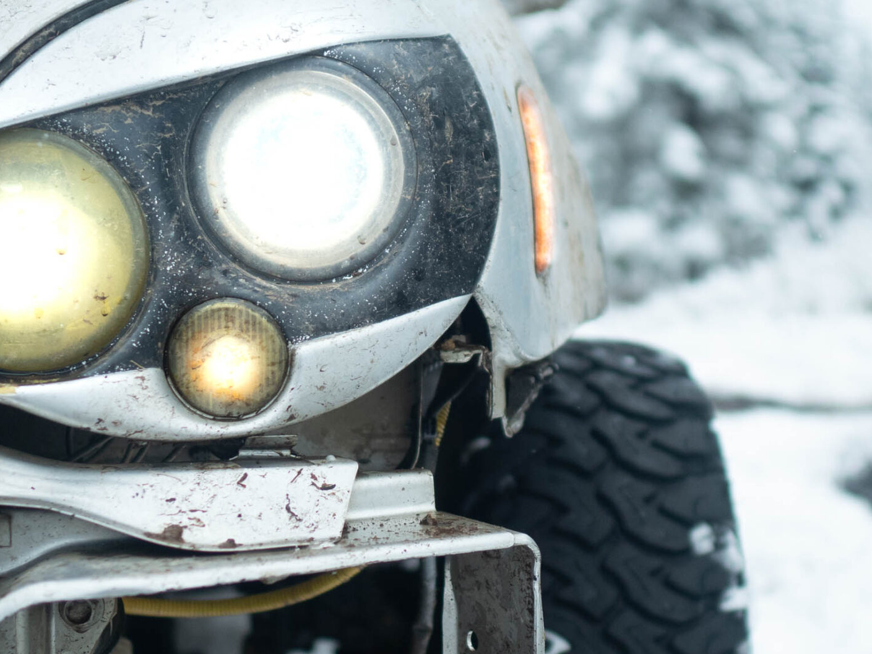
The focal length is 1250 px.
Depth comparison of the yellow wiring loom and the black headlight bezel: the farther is the yellow wiring loom.
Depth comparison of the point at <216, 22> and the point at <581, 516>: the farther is the point at <581, 516>.
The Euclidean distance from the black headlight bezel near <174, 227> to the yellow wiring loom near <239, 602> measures 29.0 centimeters.
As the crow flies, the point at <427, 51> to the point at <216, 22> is 11.5 centimeters.
